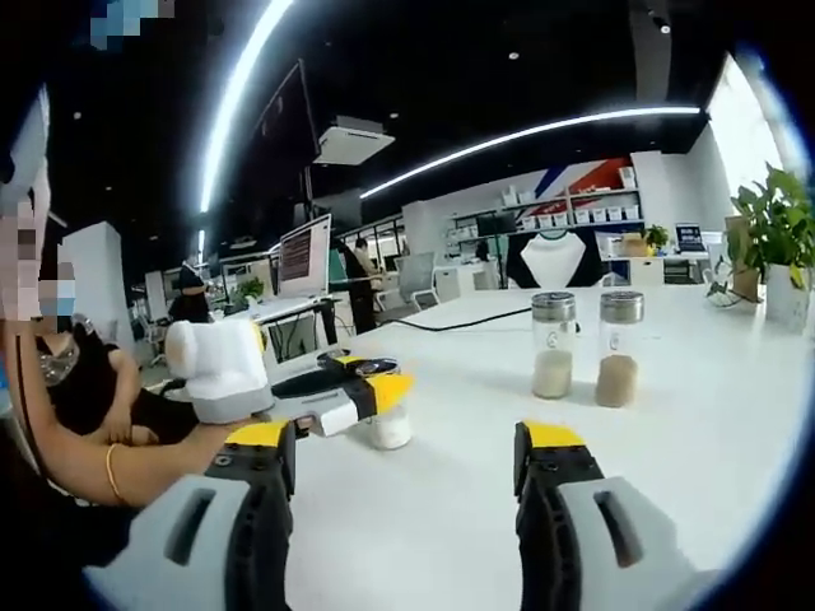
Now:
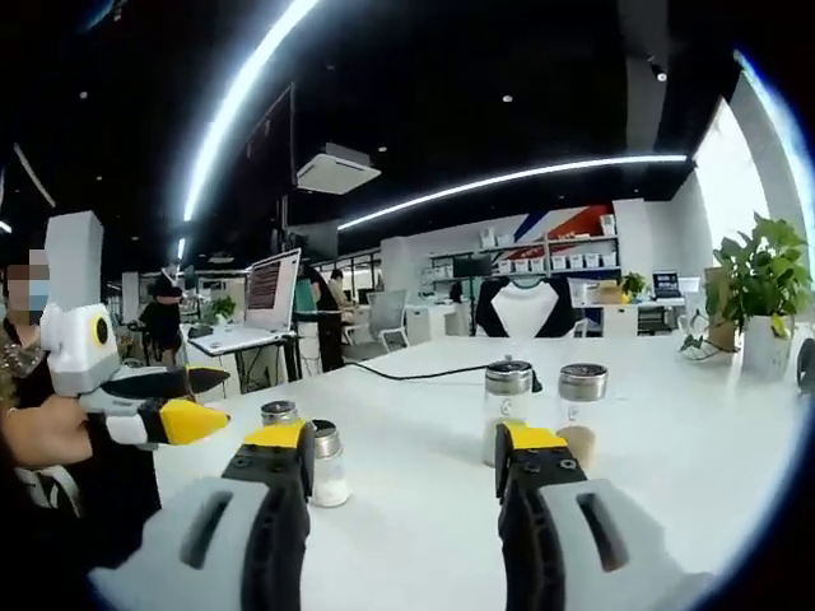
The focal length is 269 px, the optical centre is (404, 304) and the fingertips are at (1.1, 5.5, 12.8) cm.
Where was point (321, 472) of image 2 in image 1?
[385, 412]
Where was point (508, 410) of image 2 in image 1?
[554, 343]
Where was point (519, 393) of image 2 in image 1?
[564, 321]
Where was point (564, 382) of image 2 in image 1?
[606, 306]
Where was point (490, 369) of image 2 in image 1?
[535, 299]
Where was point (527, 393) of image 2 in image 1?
[571, 324]
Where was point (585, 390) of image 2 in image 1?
[624, 312]
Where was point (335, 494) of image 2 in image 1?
[397, 435]
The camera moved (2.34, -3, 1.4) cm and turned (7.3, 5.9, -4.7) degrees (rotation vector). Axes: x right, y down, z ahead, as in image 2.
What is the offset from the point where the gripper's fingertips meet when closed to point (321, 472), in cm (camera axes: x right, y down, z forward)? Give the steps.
Same point in image 1: (385, 412)
Lens distortion: too large to triangulate
Depth by eye ≈ 20.2 cm
Right of the camera ≈ -7.5 cm
Down from the camera ≈ 15.4 cm
From the fingertips = (right, down, depth) - fingertips = (-7.5, 15.4, 20.2) - (1.1, 5.5, 12.8) = (-8.6, 9.9, 7.4) cm
Is that point where the fingertips would close? no
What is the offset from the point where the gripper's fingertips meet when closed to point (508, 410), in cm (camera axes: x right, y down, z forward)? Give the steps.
Same point in image 1: (554, 343)
Lens distortion: too large to triangulate
Depth by eye ≈ 25.4 cm
Right of the camera ≈ 11.1 cm
Down from the camera ≈ 11.3 cm
From the fingertips = (right, down, depth) - fingertips = (11.1, 11.3, 25.4) - (1.1, 5.5, 12.8) = (10.0, 5.8, 12.6) cm
Is that point where the fingertips would close? no
